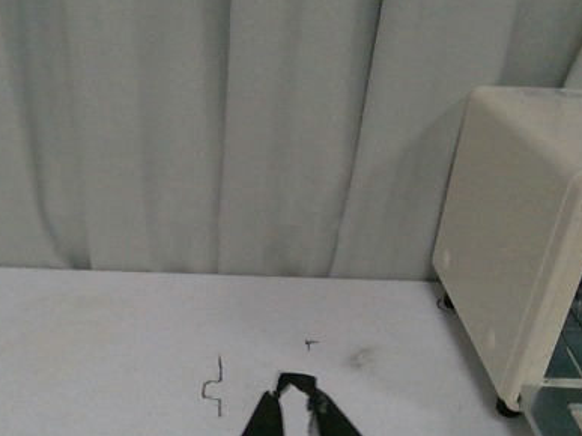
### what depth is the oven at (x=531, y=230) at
~15.3in

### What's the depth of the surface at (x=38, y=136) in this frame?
~20.3in

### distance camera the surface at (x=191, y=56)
~19.1in

